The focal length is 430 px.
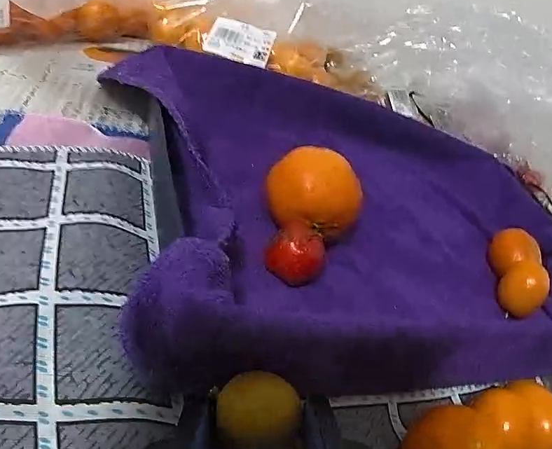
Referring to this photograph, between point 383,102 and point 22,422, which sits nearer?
point 22,422

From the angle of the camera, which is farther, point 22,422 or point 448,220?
point 448,220

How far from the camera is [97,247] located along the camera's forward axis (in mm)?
147

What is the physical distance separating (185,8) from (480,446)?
1.246 feet

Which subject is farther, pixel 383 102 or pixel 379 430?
pixel 383 102

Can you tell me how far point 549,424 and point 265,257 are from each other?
149 mm

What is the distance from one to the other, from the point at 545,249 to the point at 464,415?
0.830 feet

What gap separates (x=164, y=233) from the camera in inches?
6.62

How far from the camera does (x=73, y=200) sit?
6.37 inches

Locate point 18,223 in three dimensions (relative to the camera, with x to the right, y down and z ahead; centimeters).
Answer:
(-9.8, -0.4, 14.4)

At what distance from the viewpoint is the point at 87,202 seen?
16.4 centimetres

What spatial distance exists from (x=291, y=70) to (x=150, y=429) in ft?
1.023

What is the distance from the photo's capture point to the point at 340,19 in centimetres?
38.0

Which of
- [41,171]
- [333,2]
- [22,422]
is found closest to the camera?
[22,422]

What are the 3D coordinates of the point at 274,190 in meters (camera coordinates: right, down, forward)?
(0.000, -0.015, 0.190)

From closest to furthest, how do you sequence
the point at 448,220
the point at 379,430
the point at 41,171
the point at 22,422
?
the point at 22,422 → the point at 379,430 → the point at 41,171 → the point at 448,220

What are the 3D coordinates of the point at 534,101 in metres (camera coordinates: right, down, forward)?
(0.259, -0.135, 0.369)

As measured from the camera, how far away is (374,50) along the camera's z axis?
38.7 centimetres

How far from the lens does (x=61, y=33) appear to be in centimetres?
29.0

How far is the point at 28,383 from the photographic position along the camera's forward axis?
3.97 inches

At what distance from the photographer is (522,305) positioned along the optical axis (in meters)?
0.228

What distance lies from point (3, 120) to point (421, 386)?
0.235 meters

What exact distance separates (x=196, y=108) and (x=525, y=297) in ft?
0.741
